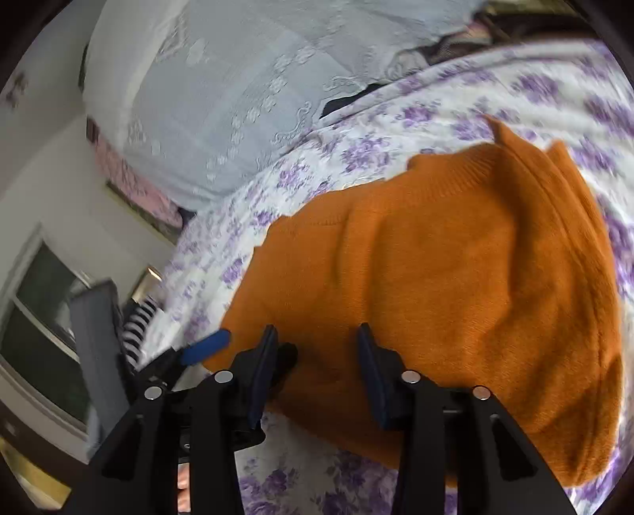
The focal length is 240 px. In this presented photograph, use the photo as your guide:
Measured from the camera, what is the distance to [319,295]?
0.162 m

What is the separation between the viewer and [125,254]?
1301 mm

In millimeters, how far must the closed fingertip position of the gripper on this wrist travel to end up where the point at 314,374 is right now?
24

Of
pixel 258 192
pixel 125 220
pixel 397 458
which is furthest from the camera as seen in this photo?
pixel 125 220

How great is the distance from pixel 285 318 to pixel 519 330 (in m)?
0.149

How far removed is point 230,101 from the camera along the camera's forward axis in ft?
1.701

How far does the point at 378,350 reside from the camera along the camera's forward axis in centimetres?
9.5

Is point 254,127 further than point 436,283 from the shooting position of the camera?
Yes

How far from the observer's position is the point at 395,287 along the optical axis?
0.124 metres

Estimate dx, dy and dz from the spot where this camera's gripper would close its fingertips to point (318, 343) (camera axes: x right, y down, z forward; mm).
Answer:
(-1, 7, 11)

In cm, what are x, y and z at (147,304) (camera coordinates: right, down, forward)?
(-41.9, 8.6, 48.8)

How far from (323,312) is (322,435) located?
7.5 centimetres

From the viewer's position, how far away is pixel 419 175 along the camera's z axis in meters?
0.157

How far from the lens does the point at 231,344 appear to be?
211 millimetres

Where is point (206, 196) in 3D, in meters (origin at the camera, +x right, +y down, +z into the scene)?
(-0.454, -0.297, 0.883)

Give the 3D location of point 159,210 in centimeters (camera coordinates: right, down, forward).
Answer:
(-102.7, -37.8, 129.8)

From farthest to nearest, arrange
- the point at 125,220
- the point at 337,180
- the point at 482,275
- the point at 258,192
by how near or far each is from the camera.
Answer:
the point at 125,220
the point at 258,192
the point at 337,180
the point at 482,275

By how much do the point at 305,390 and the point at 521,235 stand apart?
0.136 meters

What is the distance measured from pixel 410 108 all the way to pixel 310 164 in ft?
0.625

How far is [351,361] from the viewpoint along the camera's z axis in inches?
4.60

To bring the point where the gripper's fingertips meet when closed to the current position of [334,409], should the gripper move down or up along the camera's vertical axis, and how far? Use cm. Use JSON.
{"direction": "down", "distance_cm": 3.1}

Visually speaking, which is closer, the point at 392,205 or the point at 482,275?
the point at 482,275

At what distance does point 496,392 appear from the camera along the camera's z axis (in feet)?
0.206

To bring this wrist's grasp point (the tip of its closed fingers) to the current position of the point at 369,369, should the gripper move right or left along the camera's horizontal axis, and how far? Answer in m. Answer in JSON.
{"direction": "right", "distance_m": 0.019}

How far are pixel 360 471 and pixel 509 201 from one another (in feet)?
0.487

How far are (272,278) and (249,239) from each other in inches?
6.11

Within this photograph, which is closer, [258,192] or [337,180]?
[337,180]
